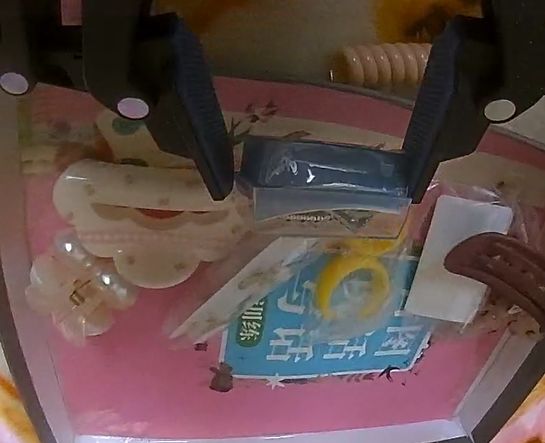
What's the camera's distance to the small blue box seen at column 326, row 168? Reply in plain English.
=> The photo places the small blue box seen at column 326, row 168 at a depth of 103 mm.
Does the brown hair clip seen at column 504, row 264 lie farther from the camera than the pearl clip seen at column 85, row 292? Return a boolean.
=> true
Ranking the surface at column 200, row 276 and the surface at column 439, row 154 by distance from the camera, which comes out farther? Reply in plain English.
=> Of the surface at column 200, row 276 and the surface at column 439, row 154, the one farther from the camera is the surface at column 200, row 276.
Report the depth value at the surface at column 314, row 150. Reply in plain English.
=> The camera's distance to the surface at column 314, row 150 comes out to 104 mm.
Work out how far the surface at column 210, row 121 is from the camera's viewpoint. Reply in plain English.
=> In camera coordinates, the surface at column 210, row 121 has a depth of 97 mm.
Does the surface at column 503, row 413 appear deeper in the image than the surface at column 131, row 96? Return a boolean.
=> true
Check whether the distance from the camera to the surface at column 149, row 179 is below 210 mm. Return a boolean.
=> true
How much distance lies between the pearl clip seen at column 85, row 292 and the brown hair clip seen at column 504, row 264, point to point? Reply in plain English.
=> From the pearl clip seen at column 85, row 292 to the brown hair clip seen at column 504, row 264 it is 186 mm.
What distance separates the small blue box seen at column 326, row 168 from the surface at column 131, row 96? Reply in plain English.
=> Going straight from the small blue box seen at column 326, row 168 to the surface at column 131, row 96 covers 49 mm.
